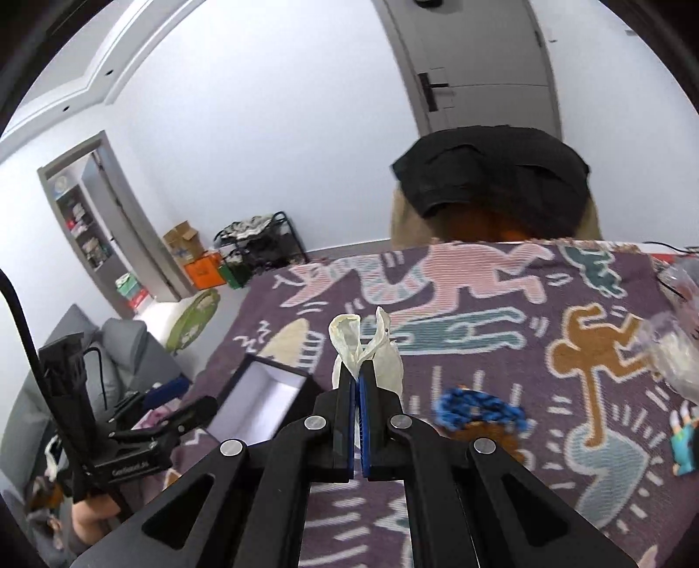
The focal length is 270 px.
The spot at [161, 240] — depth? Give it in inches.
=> 84.0 in
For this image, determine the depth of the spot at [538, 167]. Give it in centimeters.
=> 42.4 cm
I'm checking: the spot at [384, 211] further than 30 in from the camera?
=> yep
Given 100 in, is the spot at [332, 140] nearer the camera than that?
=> yep
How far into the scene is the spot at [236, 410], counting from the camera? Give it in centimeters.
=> 29.4 cm
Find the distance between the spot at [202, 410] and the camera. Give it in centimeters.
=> 17.0 cm
